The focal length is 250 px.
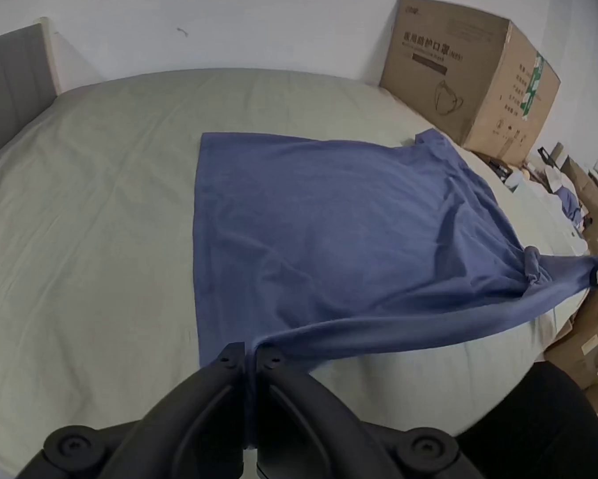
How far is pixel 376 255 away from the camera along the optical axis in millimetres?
301

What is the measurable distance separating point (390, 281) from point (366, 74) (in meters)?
1.168

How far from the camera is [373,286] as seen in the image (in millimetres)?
268

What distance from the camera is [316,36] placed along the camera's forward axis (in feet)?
2.817

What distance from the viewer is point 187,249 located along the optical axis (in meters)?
0.257

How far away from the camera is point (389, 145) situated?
541 mm

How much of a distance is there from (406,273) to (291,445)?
261 millimetres

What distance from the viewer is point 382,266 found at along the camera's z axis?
0.290 metres

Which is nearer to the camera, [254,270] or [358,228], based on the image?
[254,270]

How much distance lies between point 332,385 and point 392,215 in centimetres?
25.2

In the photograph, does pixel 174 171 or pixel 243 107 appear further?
pixel 243 107

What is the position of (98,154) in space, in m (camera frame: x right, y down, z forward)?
(-0.362, -0.160, 0.342)

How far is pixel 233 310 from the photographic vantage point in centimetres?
22.0

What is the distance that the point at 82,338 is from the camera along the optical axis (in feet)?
0.536

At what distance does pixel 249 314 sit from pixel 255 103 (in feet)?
1.814

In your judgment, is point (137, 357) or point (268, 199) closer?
point (137, 357)

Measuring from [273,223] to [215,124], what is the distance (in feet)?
0.989

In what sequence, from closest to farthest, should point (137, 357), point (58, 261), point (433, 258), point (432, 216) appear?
point (137, 357)
point (58, 261)
point (433, 258)
point (432, 216)

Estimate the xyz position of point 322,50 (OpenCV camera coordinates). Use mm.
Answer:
(141, -829, 912)

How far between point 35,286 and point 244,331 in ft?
0.833

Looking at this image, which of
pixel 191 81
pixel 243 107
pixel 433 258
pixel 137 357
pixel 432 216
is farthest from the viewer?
pixel 191 81

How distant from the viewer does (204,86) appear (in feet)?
2.091

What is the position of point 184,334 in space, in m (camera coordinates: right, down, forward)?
(-0.099, 0.087, 0.198)
